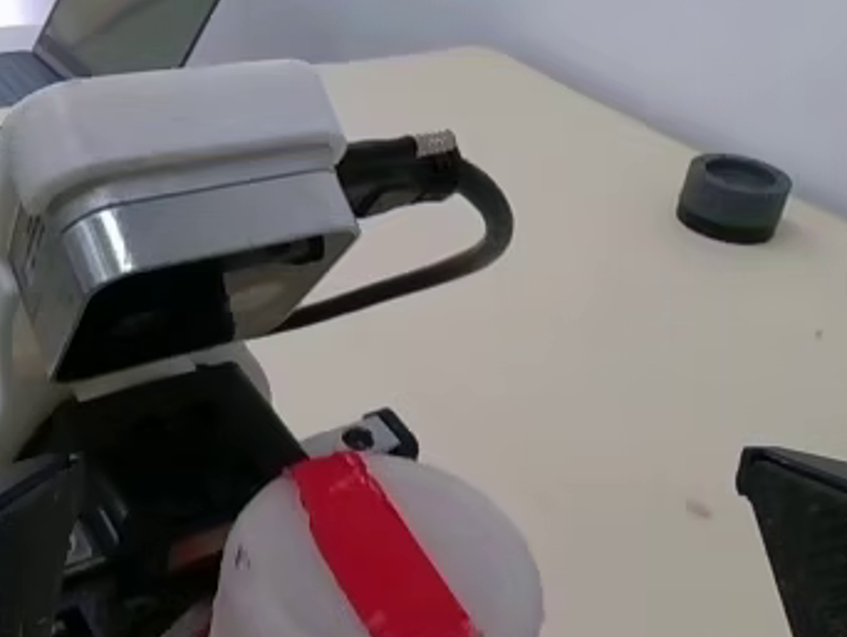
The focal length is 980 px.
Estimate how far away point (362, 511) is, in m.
0.122
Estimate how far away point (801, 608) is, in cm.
9.4
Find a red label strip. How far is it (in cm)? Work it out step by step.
Location: (404, 601)
Edge pixels: (340, 583), (412, 535)
Size in pixels = √((412 - 340)² + (583 - 535)²) = 87 px
Physical size ≈ 1.1 cm
Depth = focal length × physical size / size in pixels = 980 × 1.1 / 87 = 12.4 cm
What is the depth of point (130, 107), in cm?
13.0
